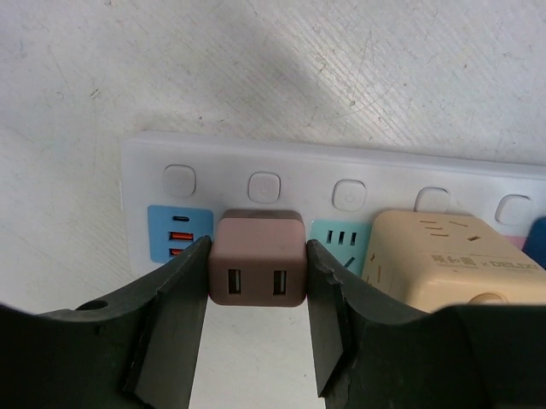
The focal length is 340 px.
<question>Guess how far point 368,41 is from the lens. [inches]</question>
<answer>6.5 inches</answer>
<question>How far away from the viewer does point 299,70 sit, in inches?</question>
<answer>6.8 inches</answer>
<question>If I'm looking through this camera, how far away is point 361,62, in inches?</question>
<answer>6.7 inches</answer>
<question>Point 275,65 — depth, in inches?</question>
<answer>6.7 inches</answer>
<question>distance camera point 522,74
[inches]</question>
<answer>6.7 inches</answer>
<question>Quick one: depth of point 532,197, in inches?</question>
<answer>6.4 inches</answer>
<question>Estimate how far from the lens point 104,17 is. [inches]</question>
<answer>6.5 inches</answer>
